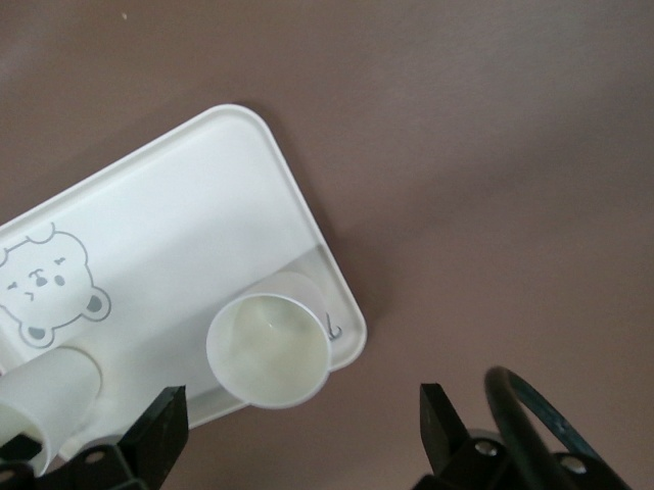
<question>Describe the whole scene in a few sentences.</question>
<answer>A white tray with rounded corners and a line drawing of a bear's face lies on a plain brown surface. Two white cups are on the tray, one near its corner and the other at the left edge of the photo. Black gripper parts show along the bottom, with a black cable looping up at the right.</answer>
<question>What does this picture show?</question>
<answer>It shows two white cups on a white tray with a cartoon bear on it, seen from above a brown surface with black gripper parts in the foreground.</answer>
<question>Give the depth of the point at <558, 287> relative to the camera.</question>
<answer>30.6 cm.</answer>
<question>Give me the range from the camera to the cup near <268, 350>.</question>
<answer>31.6 cm.</answer>
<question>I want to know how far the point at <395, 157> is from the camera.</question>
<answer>29.3 cm.</answer>
